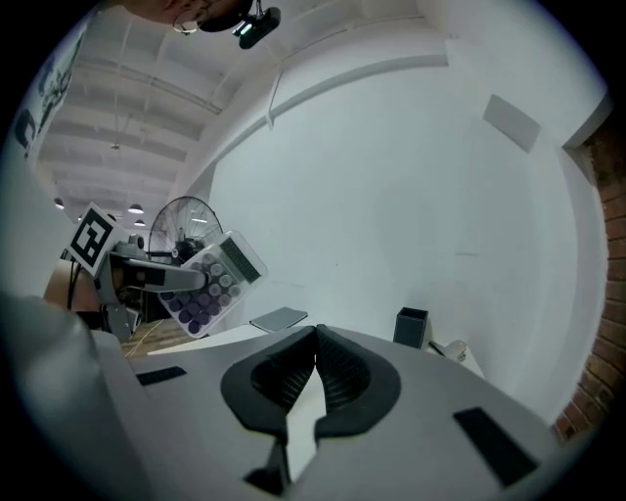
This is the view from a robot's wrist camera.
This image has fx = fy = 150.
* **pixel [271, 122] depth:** 95.4 cm
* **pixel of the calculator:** [210, 283]
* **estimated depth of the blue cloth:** not visible
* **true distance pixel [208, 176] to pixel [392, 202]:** 242.3 cm
